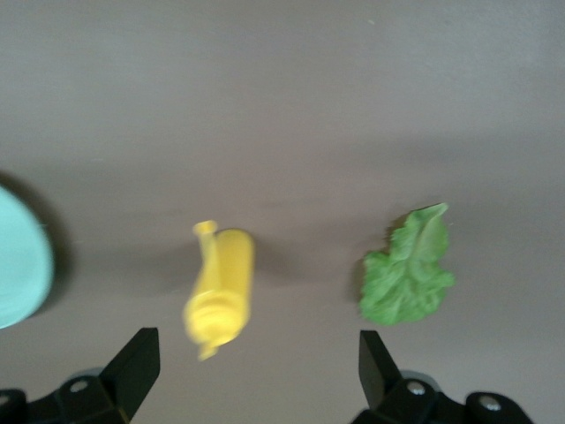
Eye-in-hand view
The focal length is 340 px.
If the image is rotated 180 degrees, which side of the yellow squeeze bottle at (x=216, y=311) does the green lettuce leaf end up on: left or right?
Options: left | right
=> left
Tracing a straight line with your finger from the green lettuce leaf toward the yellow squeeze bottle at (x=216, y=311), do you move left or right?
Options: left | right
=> left
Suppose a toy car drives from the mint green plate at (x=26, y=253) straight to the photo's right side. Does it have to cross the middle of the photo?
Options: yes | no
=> yes
